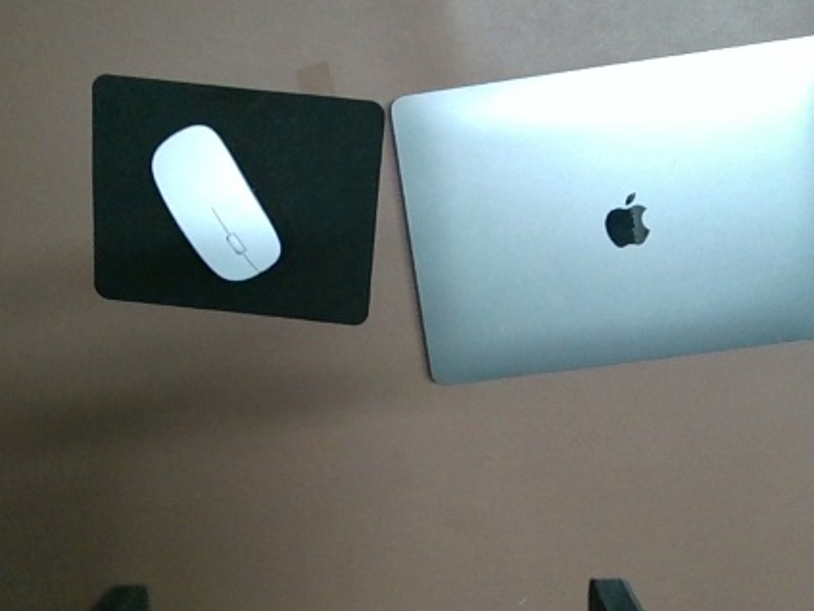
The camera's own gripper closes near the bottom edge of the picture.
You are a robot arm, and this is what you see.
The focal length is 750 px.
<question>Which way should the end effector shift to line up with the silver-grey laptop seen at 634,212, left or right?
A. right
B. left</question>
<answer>A.</answer>
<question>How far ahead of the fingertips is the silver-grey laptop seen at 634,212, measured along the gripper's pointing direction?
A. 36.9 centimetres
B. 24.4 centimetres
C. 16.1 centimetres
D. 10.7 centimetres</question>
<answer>A.</answer>
